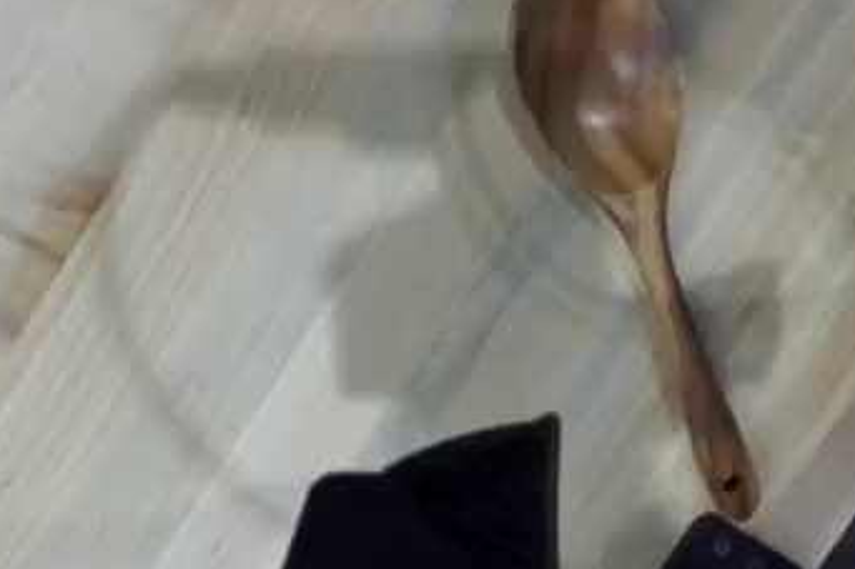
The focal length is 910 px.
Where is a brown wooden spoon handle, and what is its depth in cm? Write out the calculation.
Position in the image: (685, 372)
Edges: (633, 215), (741, 520)
Apparent size = sqrt((741 - 633)**2 + (520 - 215)**2) = 324 px
Actual size ~ 15.1 cm
Depth = focal length * actual size / apparent size = 910 * 15.1 / 324 = 42.4 cm
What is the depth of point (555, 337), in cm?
40.2
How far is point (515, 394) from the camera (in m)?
0.40
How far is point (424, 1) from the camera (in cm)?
36.6
